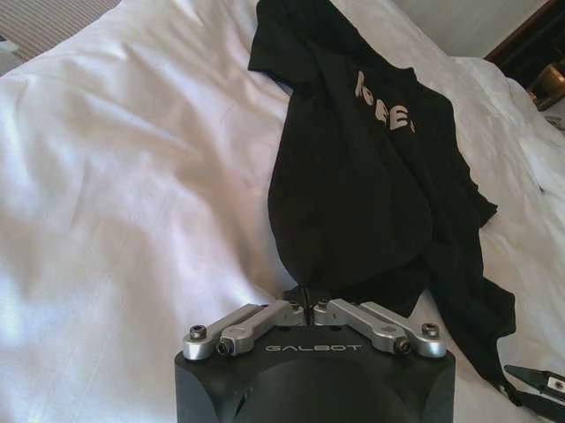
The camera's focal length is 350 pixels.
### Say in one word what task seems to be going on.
Folding

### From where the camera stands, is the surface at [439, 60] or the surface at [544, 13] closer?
the surface at [439, 60]

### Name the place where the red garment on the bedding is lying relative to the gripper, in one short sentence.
The garment is black, not red, and it extends away from the gripper's tips.

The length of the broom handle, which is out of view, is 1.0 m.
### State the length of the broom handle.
1.0 m

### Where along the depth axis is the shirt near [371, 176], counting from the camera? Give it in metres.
0.403 metres

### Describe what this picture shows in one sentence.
A robot gripper labelled GALBOT is at a black garment with pale lettering that lies on rumpled white bedding, with the tip of another dark tool at the right edge.

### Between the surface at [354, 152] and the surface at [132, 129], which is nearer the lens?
the surface at [132, 129]

